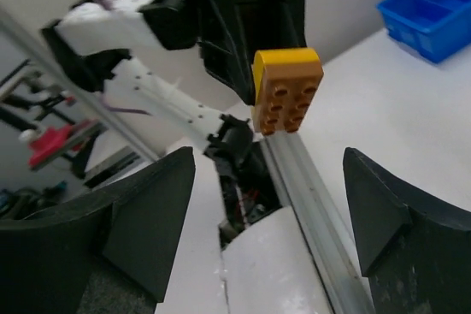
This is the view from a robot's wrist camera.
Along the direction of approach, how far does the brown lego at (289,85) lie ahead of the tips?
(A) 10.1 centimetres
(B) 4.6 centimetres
B
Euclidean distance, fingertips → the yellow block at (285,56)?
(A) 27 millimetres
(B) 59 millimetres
B
